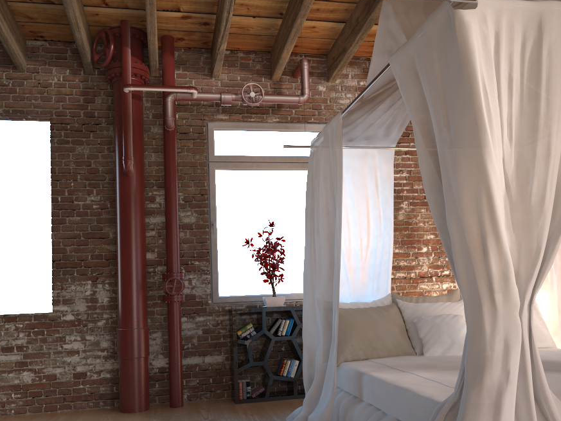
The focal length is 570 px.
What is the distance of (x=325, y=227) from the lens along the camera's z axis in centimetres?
390

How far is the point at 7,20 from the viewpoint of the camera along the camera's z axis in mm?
4741

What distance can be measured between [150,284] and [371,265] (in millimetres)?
2145

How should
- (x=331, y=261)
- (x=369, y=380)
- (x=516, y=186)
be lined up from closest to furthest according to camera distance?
(x=516, y=186) → (x=369, y=380) → (x=331, y=261)

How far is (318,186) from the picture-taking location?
3953 mm

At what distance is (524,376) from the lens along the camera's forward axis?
2.06 metres

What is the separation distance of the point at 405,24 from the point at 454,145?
1.11 m

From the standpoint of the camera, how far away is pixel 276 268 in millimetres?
5218

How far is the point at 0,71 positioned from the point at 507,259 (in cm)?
487

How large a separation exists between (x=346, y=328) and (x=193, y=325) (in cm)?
187

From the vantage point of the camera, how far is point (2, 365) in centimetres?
491

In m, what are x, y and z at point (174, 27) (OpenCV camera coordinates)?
(-0.96, -1.63, 5.26)

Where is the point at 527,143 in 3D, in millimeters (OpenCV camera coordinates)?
(971, -261, 2239)

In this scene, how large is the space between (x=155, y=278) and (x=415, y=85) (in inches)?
134

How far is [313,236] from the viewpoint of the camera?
408cm

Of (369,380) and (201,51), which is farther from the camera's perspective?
(201,51)

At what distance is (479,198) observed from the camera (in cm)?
214

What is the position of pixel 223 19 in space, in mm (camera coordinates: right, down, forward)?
(-457, -1500, 4624)

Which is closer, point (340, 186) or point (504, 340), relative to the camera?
point (504, 340)

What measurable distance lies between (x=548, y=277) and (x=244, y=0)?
336 cm

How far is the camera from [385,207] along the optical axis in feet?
14.6

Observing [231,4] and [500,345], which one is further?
[231,4]

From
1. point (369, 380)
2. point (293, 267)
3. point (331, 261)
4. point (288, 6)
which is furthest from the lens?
point (293, 267)
